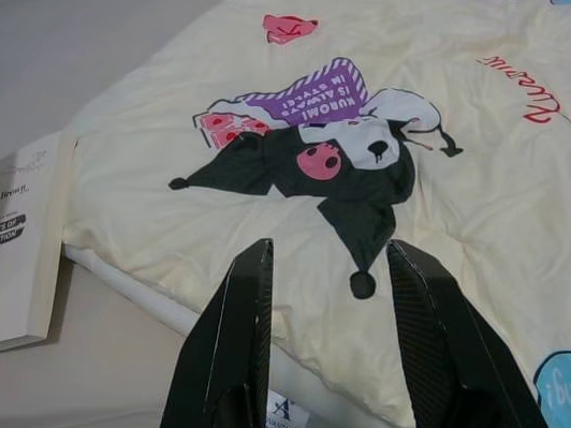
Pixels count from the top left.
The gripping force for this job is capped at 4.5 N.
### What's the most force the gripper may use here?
4.5 N

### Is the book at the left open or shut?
The book is shut.

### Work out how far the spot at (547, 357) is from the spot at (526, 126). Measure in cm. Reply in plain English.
~21.9 cm

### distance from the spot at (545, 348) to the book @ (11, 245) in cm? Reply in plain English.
approx 43.3 cm

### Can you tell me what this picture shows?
Two black gripper fingers reach over a cream fabric printed with a black-and-white cartoon character, with part of a book at the left edge.

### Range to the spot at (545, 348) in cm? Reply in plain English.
I'd estimate 29.3 cm.

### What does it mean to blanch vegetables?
Boil them briefly, then cool them in iced water.

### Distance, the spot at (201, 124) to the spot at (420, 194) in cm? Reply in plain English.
Around 21.7 cm.

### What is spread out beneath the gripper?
A soft, cream-coloured printed fabric, like a quilt or blanket, is spread out beneath it.

